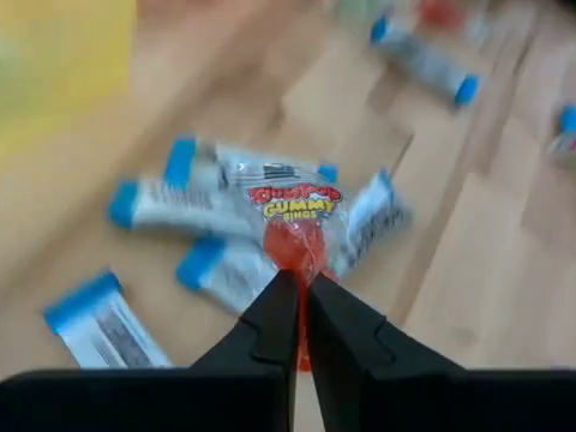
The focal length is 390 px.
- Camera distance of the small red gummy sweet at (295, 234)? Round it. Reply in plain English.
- The z-distance from the camera to the small red gummy sweet at (295, 234) is 11 cm.
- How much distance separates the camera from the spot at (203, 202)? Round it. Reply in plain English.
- The camera is separated from the spot at (203, 202) by 20 cm.
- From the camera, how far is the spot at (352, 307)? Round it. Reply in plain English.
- From the lens, the spot at (352, 307) is about 8 cm away.
